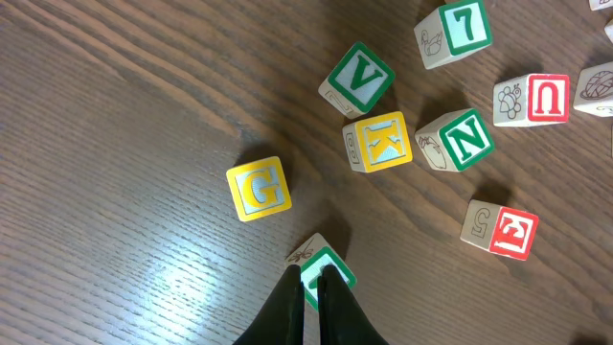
Depth reading at the yellow-framed cube located at [256, 178] in millimeters? No need to be exact. 170
Can the hand, opened 70 millimetres, get around the yellow-framed cube located at [256, 178]? Yes
